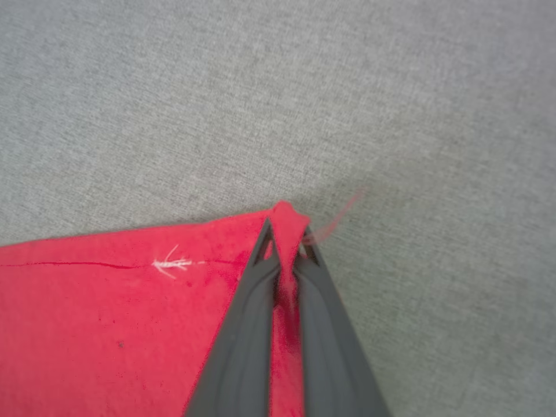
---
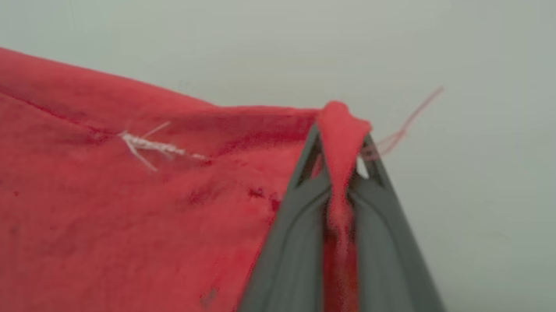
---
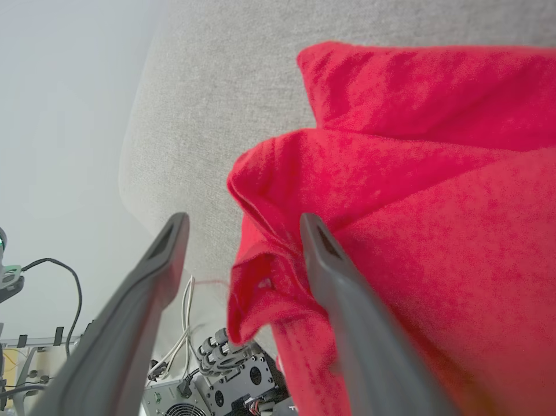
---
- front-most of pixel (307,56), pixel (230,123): Pixel (307,56).
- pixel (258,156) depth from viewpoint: 13 centimetres.
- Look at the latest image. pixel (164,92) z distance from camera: 32 centimetres.
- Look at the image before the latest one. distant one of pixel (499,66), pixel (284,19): Pixel (284,19).
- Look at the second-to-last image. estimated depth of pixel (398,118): 55 centimetres.
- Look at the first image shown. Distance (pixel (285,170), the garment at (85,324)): 13 centimetres.
